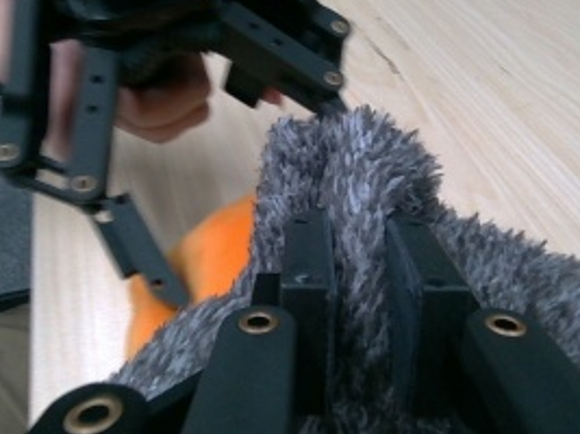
[request] How much farther into the scene does the spot at 70,359 lie than the spot at 370,146? Reply in plain English.
[reply] 122 mm more distance.
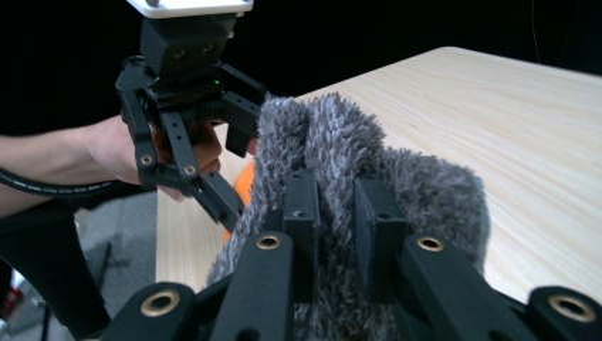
[request] How much farther into the scene does the spot at 520,267 lie than the spot at 460,237? Reply in plain English.
[reply] 129 mm more distance.
